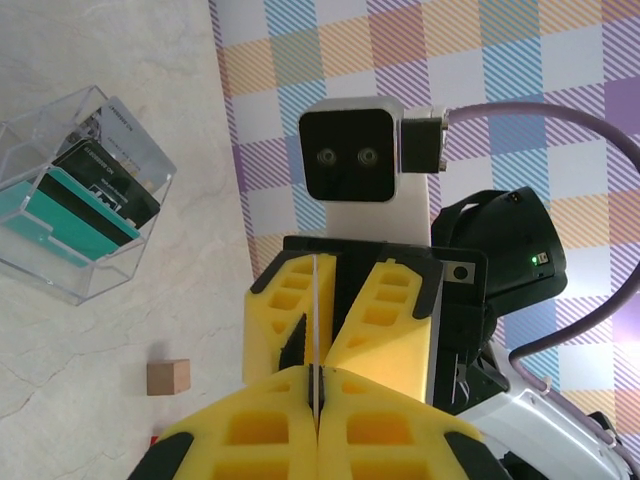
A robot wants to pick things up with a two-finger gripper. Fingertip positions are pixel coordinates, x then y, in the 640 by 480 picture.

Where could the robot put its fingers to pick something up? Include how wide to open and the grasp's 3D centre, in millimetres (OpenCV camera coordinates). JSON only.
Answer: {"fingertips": [[159, 406], [161, 349]], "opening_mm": 54, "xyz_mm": [-152, 135, 386]}

